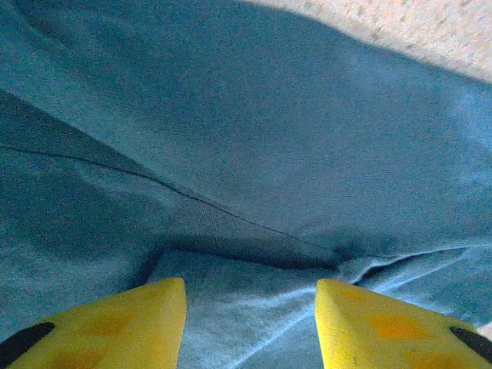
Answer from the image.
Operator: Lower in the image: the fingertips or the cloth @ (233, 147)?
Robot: The fingertips are lower in the image.
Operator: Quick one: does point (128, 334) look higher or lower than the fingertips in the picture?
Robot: Point (128, 334) is lower in the picture.
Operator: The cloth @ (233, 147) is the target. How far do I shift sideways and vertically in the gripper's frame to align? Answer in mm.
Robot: Shift 7 millimetres to the left and 31 millimetres up.
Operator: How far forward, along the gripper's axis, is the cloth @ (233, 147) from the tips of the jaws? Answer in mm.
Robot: 47 millimetres more.
